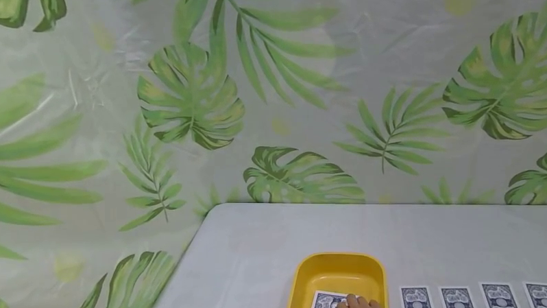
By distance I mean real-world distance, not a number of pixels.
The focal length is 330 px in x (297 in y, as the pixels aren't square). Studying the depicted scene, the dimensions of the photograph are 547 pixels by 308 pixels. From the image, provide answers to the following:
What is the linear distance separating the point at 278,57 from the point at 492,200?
23.40 inches

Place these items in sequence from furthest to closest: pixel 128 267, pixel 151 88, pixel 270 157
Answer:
pixel 270 157 → pixel 151 88 → pixel 128 267

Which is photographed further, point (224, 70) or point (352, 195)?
point (352, 195)

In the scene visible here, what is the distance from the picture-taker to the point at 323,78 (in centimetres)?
62.1

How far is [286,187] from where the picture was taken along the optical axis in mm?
832

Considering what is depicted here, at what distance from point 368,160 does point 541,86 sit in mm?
350

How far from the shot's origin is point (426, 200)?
2.478ft

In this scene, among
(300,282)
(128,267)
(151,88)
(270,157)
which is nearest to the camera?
(128,267)

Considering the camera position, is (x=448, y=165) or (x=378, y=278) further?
(x=448, y=165)

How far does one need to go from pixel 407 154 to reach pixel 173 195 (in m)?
0.505

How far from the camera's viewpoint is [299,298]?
1.994 ft

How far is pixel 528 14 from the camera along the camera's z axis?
48.2cm

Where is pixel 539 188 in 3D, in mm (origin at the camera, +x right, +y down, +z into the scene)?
(590, 86, 666)

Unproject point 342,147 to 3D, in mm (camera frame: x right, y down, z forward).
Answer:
(150, -16, 707)

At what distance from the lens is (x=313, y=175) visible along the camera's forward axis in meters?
0.784

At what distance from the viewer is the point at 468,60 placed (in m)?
0.542

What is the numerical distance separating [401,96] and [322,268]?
0.390m

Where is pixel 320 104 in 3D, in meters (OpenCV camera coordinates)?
(0.095, -0.110, 0.659)

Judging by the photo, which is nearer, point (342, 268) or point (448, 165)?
point (342, 268)

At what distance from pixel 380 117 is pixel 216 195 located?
494 mm

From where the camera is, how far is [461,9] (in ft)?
1.625

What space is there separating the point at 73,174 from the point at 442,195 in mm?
713

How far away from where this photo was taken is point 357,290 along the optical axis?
0.602 m
